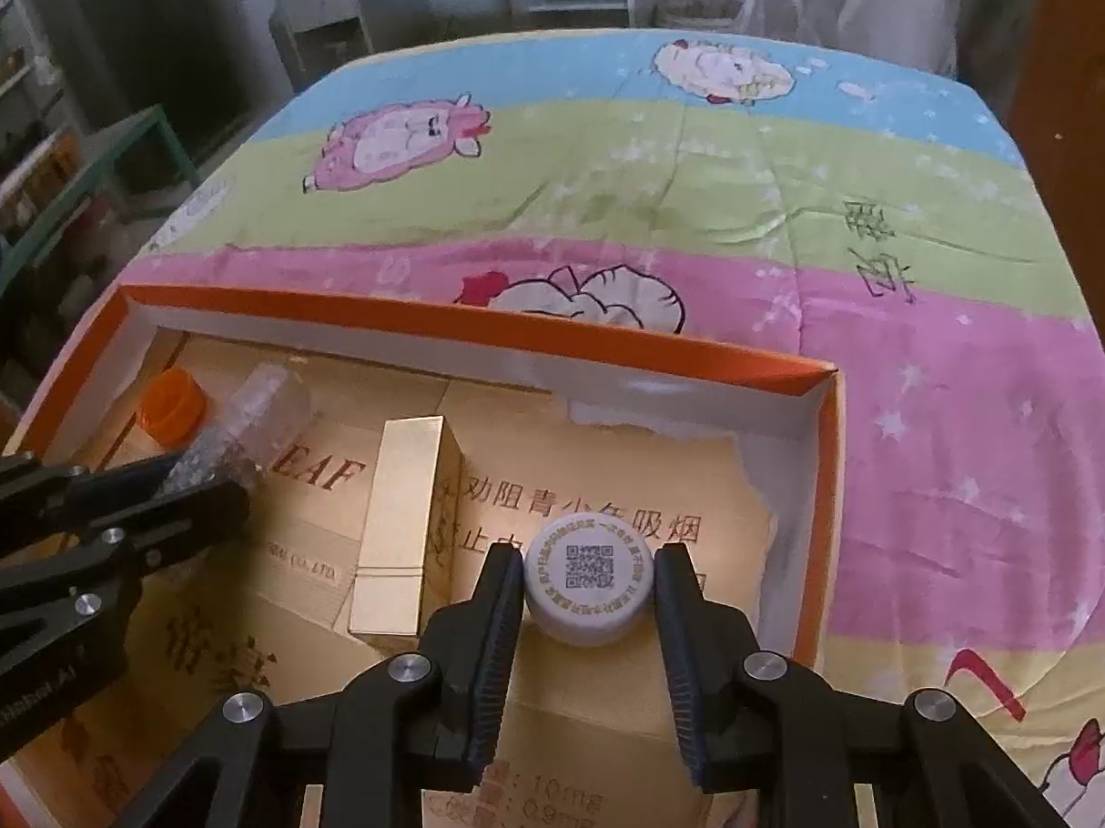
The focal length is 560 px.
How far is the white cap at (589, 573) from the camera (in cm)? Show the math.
Actual size ≈ 3.0 cm
Edge pixels: (589, 512), (589, 645)
Size in pixels = 645 - 512 = 133 px
Distance = focal length · actual size / size in pixels = 560 · 3.0 / 133 = 12.6 cm
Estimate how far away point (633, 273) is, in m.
0.196
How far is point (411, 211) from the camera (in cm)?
23.7
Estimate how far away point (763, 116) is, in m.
0.258
